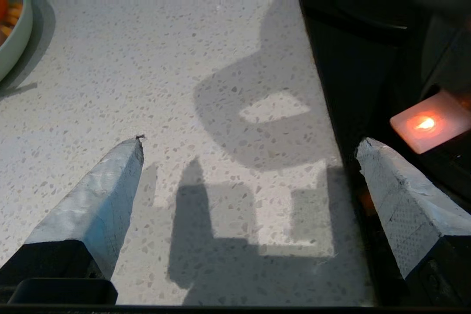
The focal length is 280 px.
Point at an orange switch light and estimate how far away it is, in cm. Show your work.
Position in the image: (436, 119)
Endpoints: (422, 101), (444, 141)
Size in pixels = sqrt((444 - 422)**2 + (141 - 101)**2) = 46 px
Physical size ~ 1.7 cm
Depth = focal length * physical size / size in pixels = 280 * 1.7 / 46 = 10.3 cm
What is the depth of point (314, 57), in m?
0.196
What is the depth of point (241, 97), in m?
0.193
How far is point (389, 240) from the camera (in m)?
0.096
